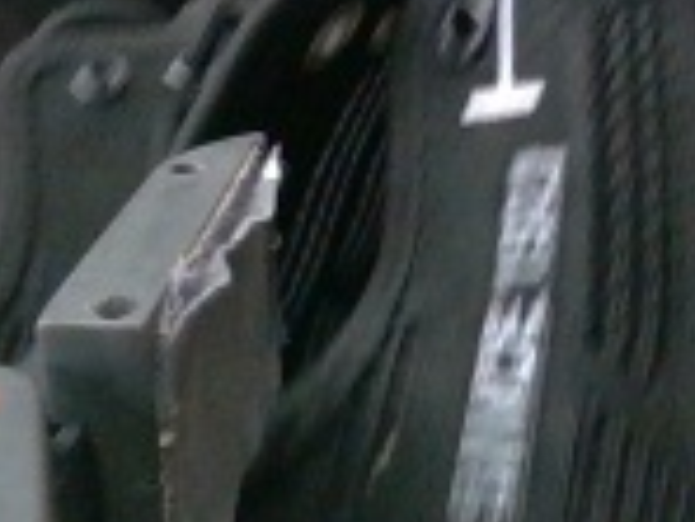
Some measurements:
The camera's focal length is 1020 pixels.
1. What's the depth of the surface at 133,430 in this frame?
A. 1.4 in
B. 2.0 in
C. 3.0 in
C.
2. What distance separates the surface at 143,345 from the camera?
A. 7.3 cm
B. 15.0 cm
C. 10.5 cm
A.
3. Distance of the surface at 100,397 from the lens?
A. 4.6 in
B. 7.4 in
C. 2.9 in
C.
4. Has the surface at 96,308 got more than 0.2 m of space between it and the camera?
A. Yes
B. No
B.
